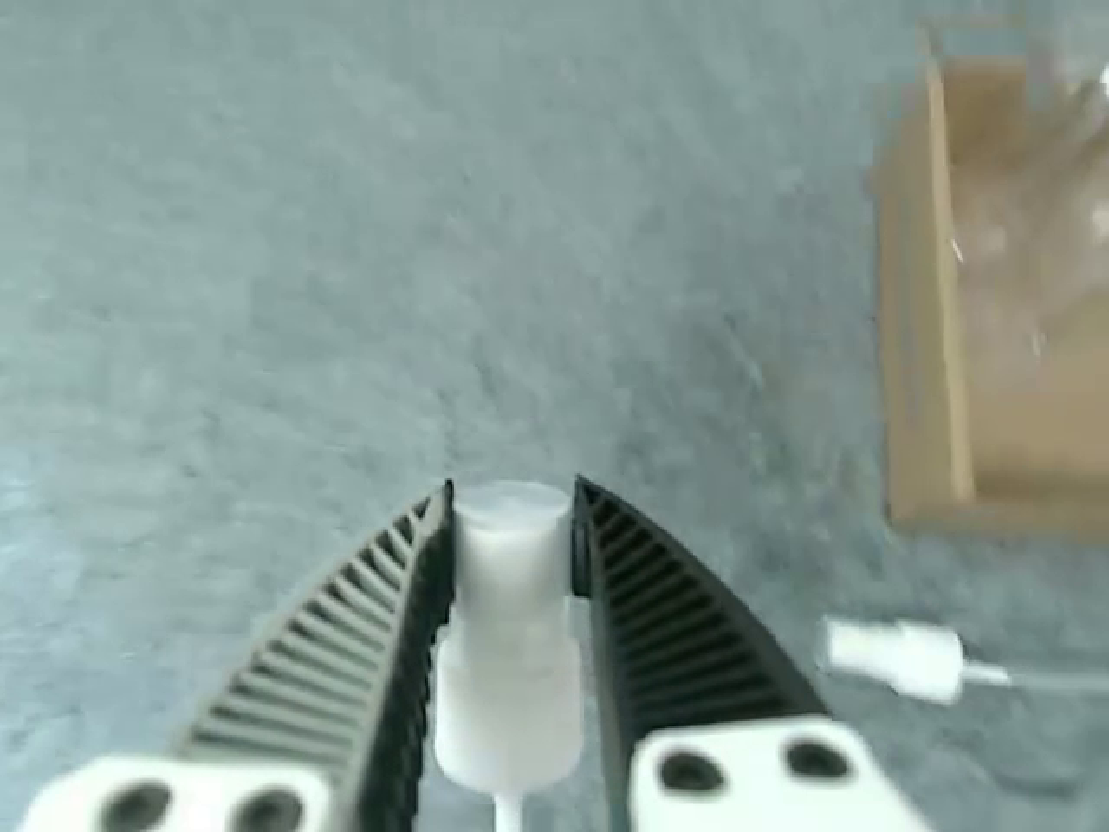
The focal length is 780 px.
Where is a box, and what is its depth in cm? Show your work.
Position in the image: (945, 295)
Edges: (990, 58), (990, 534)
Span in the image = 534 - 58 = 476 px
True span: about 18.5 cm
Depth = focal length * true span / span in the image = 780 * 18.5 / 476 = 30.3 cm
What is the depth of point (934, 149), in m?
0.304
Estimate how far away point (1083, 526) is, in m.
0.270
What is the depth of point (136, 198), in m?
0.379
